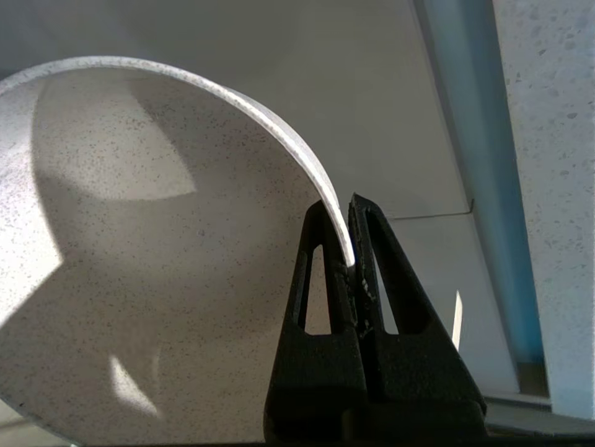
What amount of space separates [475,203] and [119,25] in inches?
9.93

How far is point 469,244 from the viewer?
29.0 cm

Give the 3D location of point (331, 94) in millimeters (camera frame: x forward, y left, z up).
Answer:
(241, -20, 77)

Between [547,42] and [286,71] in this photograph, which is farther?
[286,71]

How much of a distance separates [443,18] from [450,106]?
0.05 metres

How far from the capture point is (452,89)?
0.21 metres

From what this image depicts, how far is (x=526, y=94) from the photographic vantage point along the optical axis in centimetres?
19.3

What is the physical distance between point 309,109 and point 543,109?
13.0cm

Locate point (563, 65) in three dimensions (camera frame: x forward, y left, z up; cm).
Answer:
(17.9, -12.2, 7.2)

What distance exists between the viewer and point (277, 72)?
243 mm

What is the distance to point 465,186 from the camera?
25.6cm

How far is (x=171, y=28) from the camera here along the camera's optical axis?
0.24m

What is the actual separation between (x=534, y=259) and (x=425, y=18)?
6.85 inches

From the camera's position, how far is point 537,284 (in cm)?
28.3

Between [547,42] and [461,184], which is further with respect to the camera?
[461,184]

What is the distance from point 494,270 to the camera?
0.987ft
